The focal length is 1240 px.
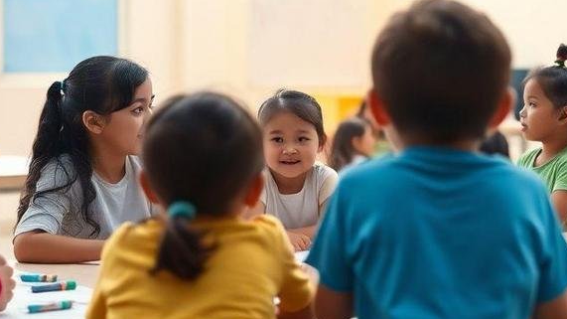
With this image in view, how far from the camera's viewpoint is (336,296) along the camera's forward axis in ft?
5.56

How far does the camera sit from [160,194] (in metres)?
1.78

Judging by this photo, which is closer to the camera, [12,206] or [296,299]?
[296,299]

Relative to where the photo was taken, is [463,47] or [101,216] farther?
[101,216]

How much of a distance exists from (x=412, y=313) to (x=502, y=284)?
4.8 inches

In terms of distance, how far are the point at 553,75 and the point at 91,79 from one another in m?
1.37

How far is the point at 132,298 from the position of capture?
67.4 inches

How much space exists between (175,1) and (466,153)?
8186 mm

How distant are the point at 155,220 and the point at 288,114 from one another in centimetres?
129

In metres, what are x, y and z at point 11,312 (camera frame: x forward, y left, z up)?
(2.06, 0.44, -0.25)

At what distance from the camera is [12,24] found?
29.4 ft

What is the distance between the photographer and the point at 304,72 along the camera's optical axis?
403 inches

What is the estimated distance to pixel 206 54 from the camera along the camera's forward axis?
9658mm

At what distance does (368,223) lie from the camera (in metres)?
1.60

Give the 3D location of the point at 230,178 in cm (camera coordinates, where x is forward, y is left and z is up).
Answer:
(174, 7, -3)

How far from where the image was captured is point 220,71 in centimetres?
975

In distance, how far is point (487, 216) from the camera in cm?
158

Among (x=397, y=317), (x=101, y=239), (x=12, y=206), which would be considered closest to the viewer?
(x=397, y=317)

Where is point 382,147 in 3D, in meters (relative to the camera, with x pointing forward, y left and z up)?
(6.76, -0.54, 0.06)

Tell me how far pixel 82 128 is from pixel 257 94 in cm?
725

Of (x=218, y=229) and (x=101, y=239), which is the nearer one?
(x=218, y=229)

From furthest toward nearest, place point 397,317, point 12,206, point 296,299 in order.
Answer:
point 12,206 → point 296,299 → point 397,317

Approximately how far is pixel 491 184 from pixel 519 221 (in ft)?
0.20
